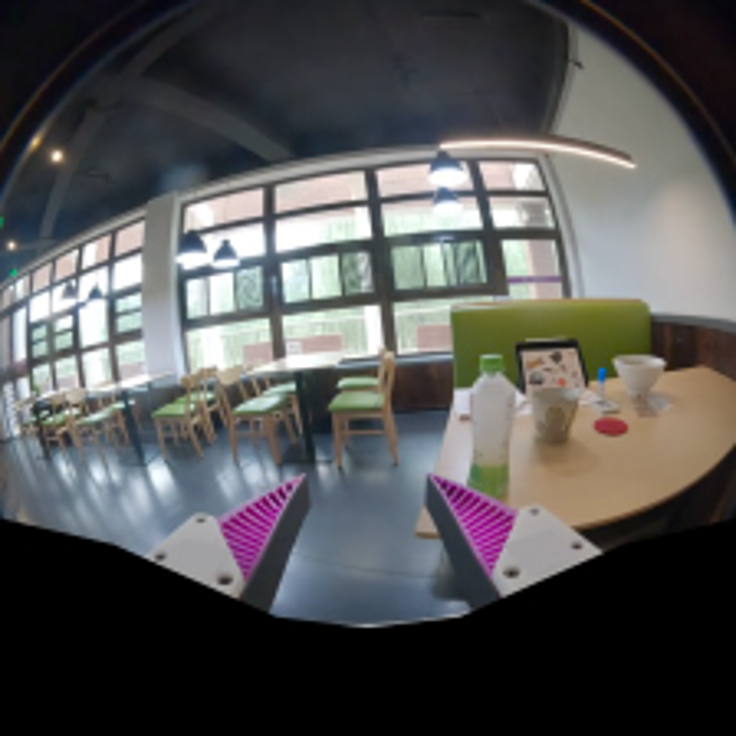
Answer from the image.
- the spot at (487, 156) range from camera: 2.63m
- small pale cup in view: yes
- point-to-point distance the spot at (303, 317)–the spot at (165, 392): 2.02m
- the translucent whitish plastic bottle range from camera: 0.31m
